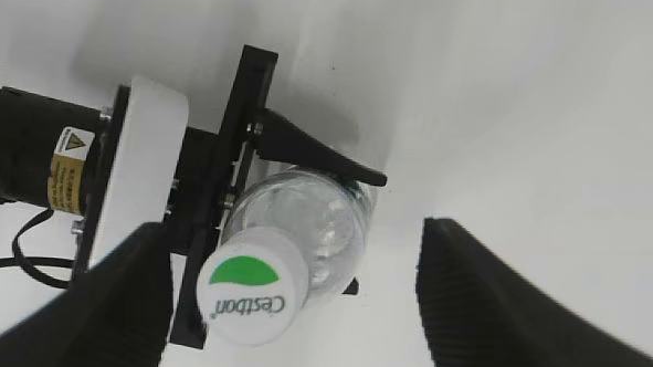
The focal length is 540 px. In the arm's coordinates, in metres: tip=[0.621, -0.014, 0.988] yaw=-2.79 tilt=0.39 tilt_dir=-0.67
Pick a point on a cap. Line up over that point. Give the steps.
Cap: pixel (252, 287)
Spot straight below the gripper: (353, 168)
Offset right in the picture ≈ -0.018 m
Offset up in the picture ≈ -0.016 m
Picture right, in the arm's axes = (cos(yaw), sin(yaw)) = (cos(-2.79), sin(-2.79)) = (-0.939, -0.344)
Picture up, in the arm's axes = (-sin(yaw), cos(yaw)) = (0.344, -0.939)
Move = offset right * picture right + offset up * picture up = -0.018 * (-0.939, -0.344) + (-0.016) * (0.344, -0.939) = (0.011, 0.021) m
New position = tip + move = (0.621, -0.014) + (0.011, 0.021) = (0.632, 0.007) m
Length of the move = sqrt(0.011^2 + 0.021^2) = 0.024 m
Lined up already (within 0.02 m)? 0.024 >= 0.02, so no
